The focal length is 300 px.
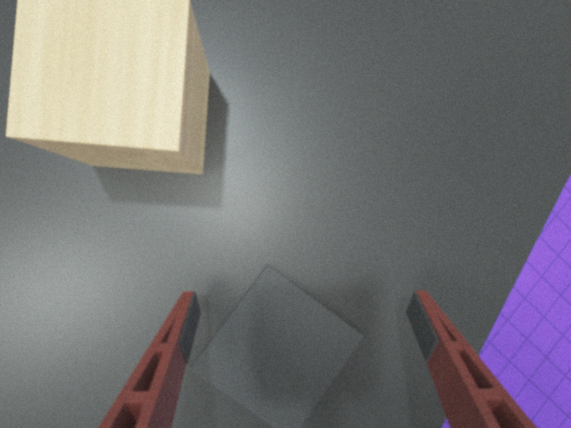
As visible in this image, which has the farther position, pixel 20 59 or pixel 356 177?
pixel 356 177

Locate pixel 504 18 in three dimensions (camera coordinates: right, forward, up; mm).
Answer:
(111, 155, 100)

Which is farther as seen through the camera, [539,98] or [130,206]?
[539,98]

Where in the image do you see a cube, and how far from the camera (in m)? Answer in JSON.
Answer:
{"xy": [111, 83], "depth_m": 0.088}

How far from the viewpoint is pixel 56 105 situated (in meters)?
0.087

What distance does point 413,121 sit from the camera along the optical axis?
0.487 ft

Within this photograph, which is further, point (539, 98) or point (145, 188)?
point (539, 98)

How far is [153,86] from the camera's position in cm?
9.0

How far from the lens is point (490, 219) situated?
15.2 centimetres

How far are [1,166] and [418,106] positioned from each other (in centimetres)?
18.8

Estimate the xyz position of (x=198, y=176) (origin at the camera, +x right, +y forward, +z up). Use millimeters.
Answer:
(-39, 136, 17)

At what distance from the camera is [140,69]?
0.293 ft

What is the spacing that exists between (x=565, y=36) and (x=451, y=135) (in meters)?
0.084

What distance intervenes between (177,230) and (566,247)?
0.636ft

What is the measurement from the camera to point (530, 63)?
156 millimetres

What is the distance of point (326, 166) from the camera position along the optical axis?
0.143 m

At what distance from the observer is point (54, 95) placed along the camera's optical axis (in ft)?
0.284

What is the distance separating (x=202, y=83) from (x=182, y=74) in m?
0.034
